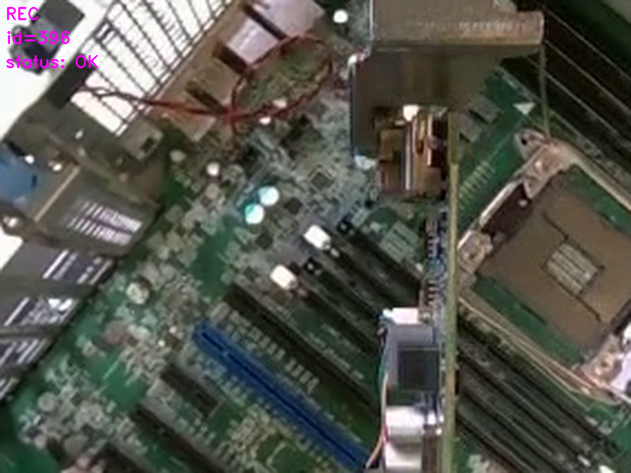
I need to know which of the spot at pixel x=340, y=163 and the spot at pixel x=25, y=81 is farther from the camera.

The more distant is the spot at pixel x=340, y=163.

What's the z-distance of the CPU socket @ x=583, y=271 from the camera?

Approximately 35.3 cm.

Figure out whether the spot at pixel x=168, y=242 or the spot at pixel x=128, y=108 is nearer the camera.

The spot at pixel x=128, y=108 is the nearer one.

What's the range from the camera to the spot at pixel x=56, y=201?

I'd say 25.7 cm.

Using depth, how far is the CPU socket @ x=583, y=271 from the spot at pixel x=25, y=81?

It's about 23.0 cm.

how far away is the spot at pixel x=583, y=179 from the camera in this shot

I'd say 35.7 cm.

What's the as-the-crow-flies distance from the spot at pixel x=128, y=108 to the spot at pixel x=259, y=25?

Around 6.1 cm.

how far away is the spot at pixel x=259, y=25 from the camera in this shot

The spot at pixel x=259, y=25 sits about 34.0 cm away.

